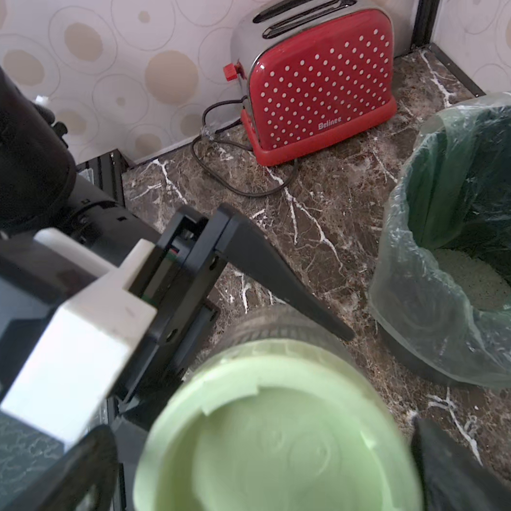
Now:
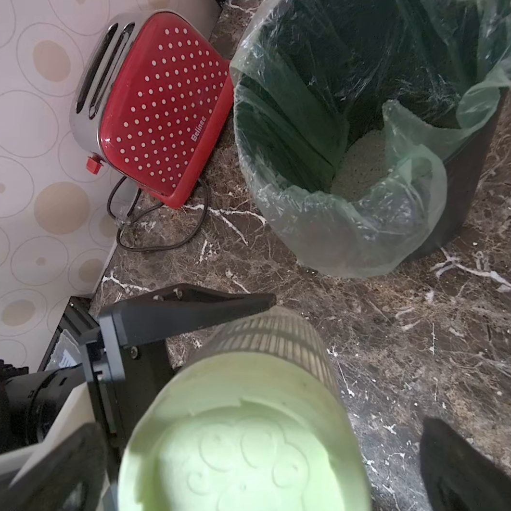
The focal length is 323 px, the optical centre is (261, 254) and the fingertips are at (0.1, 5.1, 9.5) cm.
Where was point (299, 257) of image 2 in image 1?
[370, 298]
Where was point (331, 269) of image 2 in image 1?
[394, 333]
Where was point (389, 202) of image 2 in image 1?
[507, 334]
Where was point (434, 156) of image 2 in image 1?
out of view
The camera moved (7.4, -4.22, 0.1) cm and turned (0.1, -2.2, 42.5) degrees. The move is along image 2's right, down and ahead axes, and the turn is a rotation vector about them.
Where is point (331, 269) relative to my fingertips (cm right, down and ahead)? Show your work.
Same point in image 1: (394, 333)
Lens distortion: small
With the camera's turn undone = (394, 333) rotated by (-0.1, 2.2, -42.5) degrees = (427, 218)
Parallax in x = 427 − 331 = 96 px
Pixels from centre = 427 − 261 = 166 px
Depth = (focal length × move right − pixels from centre × move ahead) / parallax = (323 × 7.4 − 166 × 0.1) / 96 = (2390.2 − 16.6) / 96 = 2373.6 / 96 = 24.7 cm
Right of the camera ≈ 5.3 cm
Down from the camera ≈ 1.0 cm
Offset = (right, down, depth) − fingertips = (5.3, 1.0, 24.7) − (0.1, 5.1, 9.5) = (5.2, -4.1, 15.2) cm
Between the fingers? no
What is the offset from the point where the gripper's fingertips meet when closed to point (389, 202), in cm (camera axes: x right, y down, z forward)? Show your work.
Same point in image 1: (507, 334)
Lens distortion: small
With the camera's turn undone = (507, 334) rotated by (-0.1, 2.2, -42.5) degrees = (516, 139)
Parallax in x = 516 − 389 = 127 px
Pixels from centre = 516 − 261 = 255 px
Depth = (focal length × move right − pixels from centre × move ahead) / parallax = (323 × 7.4 − 255 × 0.1) / 127 = (2390.2 − 25.5) / 127 = 2364.7 / 127 = 18.6 cm
Right of the camera ≈ 7.3 cm
Down from the camera ≈ -2.8 cm
Offset = (right, down, depth) − fingertips = (7.3, -2.8, 18.6) − (0.1, 5.1, 9.5) = (7.2, -7.9, 9.1) cm
Between the fingers? no
